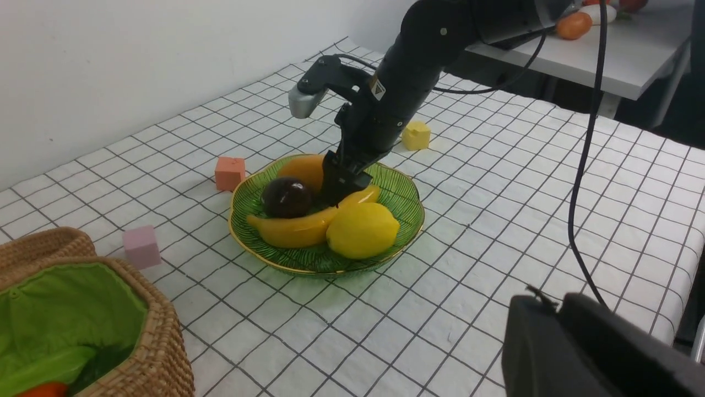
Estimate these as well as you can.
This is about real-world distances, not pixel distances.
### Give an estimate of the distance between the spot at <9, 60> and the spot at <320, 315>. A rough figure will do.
About 0.55 m.

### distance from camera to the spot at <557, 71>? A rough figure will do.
About 1.23 m.

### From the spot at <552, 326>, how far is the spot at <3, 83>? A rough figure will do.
About 0.81 m.

